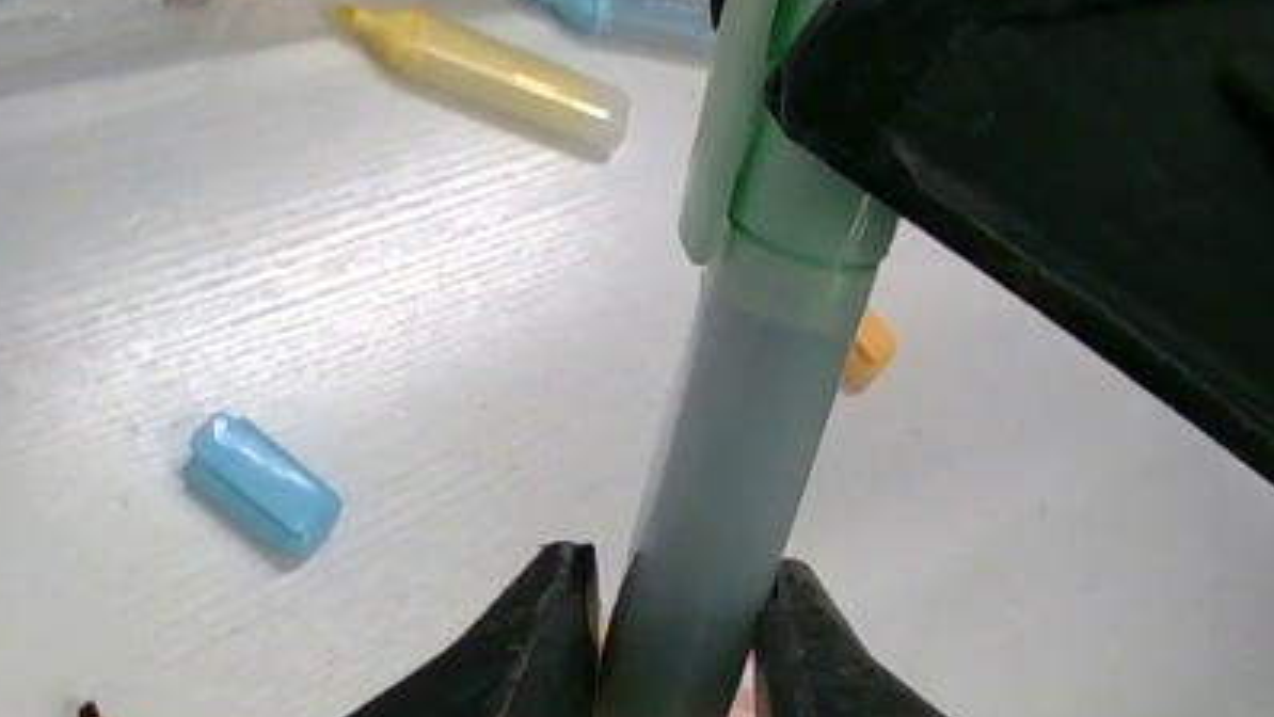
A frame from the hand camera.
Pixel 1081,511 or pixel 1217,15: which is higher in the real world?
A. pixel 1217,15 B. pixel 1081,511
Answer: A. pixel 1217,15
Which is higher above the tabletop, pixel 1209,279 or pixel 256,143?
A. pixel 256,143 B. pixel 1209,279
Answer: B. pixel 1209,279
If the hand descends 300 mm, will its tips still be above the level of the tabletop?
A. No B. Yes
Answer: A. No
